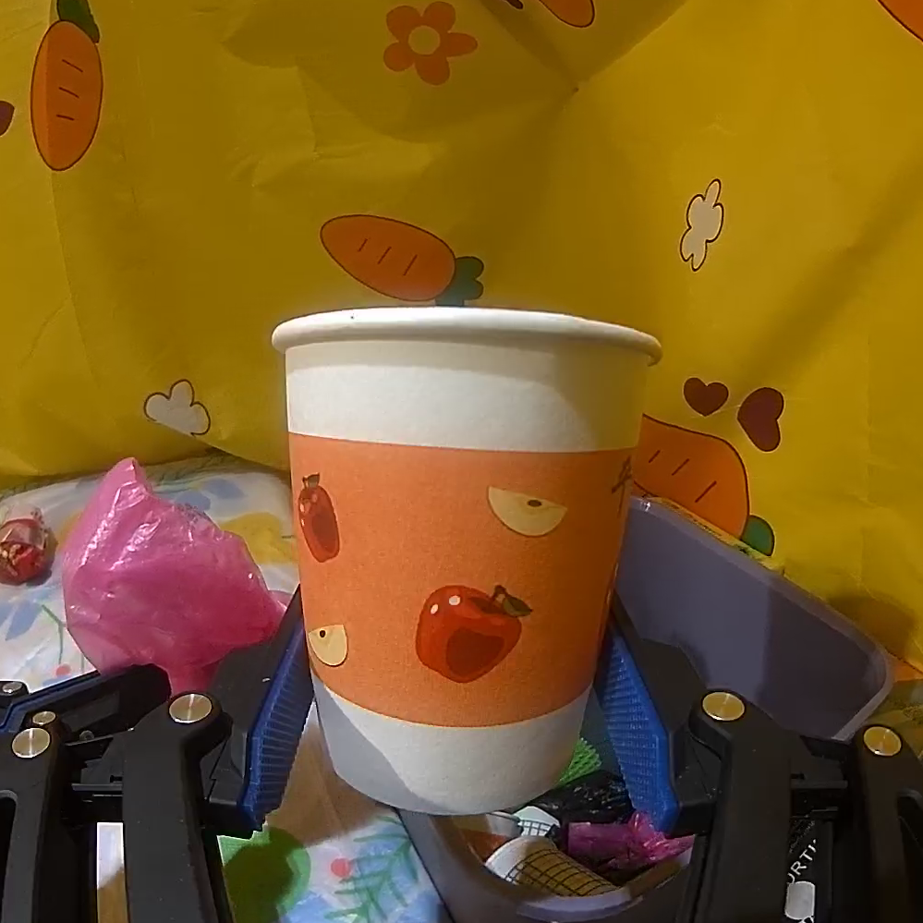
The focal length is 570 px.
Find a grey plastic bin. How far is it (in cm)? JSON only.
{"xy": [757, 637], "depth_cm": 28.8}
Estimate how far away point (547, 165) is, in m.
0.505
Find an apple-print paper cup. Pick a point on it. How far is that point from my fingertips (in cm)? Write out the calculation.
Where the fingertips would meet: at (456, 617), depth ~ 12.9 cm
Apple-print paper cup: at (458, 444), depth ~ 7.4 cm
Ahead = object depth - fingertip depth = 7.4 - 12.9 = -5.5 cm
Right of the fingertips ~ 0.0 cm
Down from the fingertips ~ -3.8 cm
Total distance = sqrt(ahead**2 + right**2 + down**2) = sqrt((-5.5)**2 + 0.0**2 + (-3.8)**2) = 6.7 cm
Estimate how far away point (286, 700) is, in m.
0.085
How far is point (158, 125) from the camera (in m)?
0.403
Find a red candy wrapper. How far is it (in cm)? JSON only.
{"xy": [18, 553], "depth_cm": 37.2}
